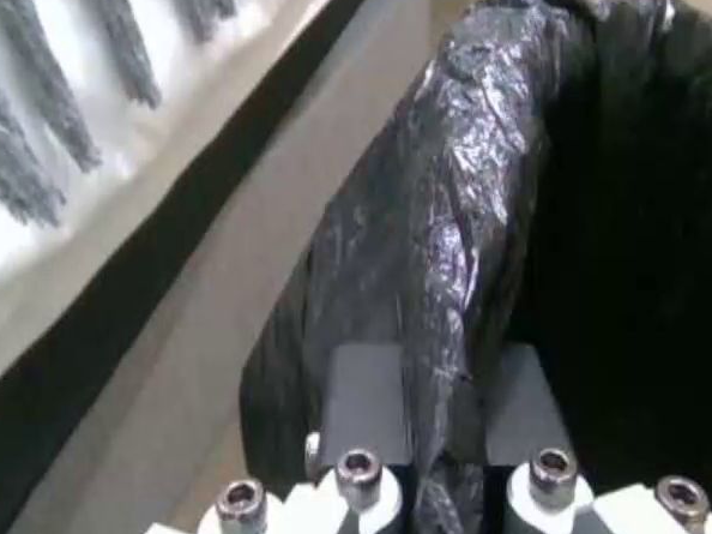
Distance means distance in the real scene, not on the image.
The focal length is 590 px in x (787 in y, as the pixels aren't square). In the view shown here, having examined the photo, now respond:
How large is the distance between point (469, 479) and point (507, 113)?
0.06 meters

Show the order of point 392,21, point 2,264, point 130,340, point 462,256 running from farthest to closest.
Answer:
1. point 392,21
2. point 130,340
3. point 2,264
4. point 462,256

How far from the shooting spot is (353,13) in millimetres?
776

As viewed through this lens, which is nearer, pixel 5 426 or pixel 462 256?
pixel 462 256

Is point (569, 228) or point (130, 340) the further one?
point (130, 340)

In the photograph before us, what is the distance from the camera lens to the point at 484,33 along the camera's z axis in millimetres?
137

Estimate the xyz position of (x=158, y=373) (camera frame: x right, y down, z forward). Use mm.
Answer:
(-164, 67, 490)

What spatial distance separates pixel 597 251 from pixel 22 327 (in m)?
0.27

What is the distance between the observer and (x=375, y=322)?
136 millimetres

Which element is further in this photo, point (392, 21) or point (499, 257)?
point (392, 21)

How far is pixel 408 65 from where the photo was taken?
0.94 m

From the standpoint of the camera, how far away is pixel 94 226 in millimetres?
313

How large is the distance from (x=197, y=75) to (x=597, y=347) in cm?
26.7

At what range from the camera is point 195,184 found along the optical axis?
1.555ft

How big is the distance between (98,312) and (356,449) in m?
0.34

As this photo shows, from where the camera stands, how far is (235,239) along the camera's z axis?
561 mm

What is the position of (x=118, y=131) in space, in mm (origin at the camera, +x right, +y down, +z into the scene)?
(-121, -51, 308)

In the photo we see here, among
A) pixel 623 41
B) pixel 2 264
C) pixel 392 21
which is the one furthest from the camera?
pixel 392 21

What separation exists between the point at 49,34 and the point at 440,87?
211mm

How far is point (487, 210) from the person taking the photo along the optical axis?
0.11m

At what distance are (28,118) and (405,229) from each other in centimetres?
20.1

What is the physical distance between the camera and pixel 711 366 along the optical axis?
19.4 cm

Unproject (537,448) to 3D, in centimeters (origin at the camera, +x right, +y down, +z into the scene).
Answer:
(3.2, 2.4, 10.2)
